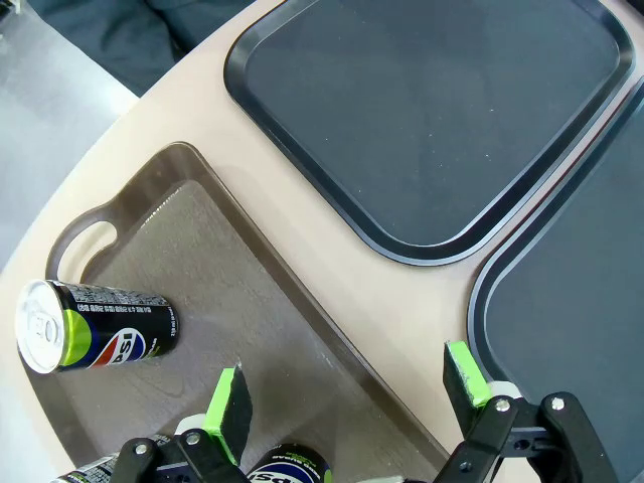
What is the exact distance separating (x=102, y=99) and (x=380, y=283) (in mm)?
1326

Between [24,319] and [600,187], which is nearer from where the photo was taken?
[24,319]

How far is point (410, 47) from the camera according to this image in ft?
0.835

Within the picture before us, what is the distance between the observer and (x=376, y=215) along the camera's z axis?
0.804 feet

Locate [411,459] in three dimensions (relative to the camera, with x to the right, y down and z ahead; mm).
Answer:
(57, 139, 223)

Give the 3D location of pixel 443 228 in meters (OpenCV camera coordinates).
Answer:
(0.077, -0.021, 0.238)

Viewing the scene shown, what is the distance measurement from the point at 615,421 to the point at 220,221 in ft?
1.140

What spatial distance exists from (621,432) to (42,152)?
1.722 m

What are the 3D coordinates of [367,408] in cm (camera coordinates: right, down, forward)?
(2.6, 10.0, 23.2)

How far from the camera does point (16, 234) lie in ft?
3.451

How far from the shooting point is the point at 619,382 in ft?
0.672

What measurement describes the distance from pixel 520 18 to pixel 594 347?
0.932ft

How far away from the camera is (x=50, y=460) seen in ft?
0.890

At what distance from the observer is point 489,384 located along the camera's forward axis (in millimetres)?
102

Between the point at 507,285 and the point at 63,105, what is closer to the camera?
the point at 507,285

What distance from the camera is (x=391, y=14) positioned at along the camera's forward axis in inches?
10.24

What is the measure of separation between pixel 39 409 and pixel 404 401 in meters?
0.370

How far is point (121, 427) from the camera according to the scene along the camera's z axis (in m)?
0.258

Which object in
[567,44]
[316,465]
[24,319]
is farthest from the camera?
[567,44]

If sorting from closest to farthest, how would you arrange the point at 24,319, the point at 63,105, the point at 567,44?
1. the point at 24,319
2. the point at 567,44
3. the point at 63,105

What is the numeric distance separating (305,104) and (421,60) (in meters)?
0.099

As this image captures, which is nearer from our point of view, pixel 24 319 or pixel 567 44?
pixel 24 319

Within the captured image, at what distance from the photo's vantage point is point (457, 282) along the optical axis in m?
0.235
